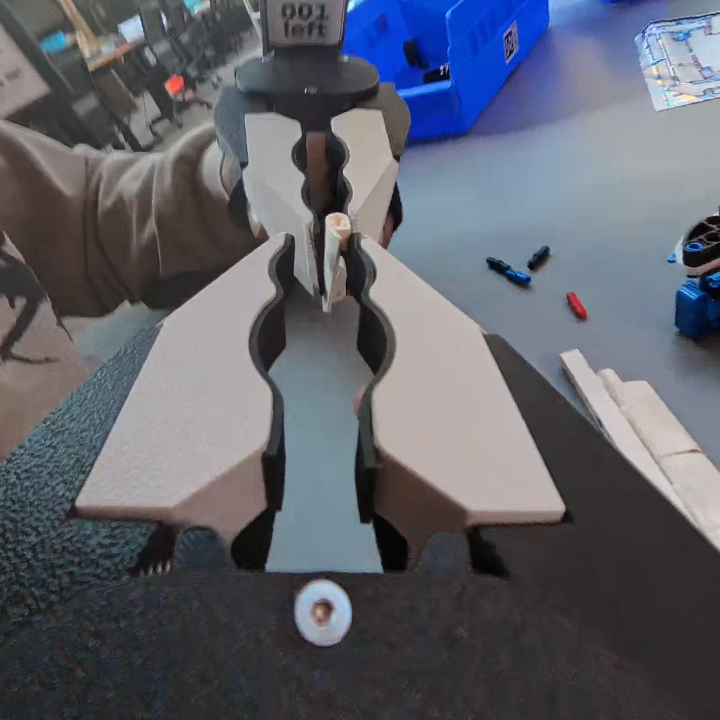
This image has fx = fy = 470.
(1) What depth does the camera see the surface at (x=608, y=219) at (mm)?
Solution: 271
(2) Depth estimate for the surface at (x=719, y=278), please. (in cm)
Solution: 18.4
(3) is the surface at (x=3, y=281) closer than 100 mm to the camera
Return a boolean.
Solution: false
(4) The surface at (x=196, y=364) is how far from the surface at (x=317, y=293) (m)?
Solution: 0.092
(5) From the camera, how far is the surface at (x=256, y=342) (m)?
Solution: 0.092
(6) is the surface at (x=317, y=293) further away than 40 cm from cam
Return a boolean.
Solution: false
